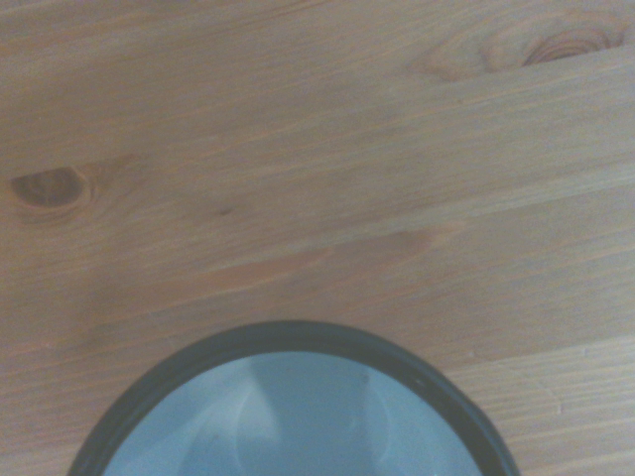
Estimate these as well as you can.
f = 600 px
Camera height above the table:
20 cm
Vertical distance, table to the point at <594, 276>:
0 cm
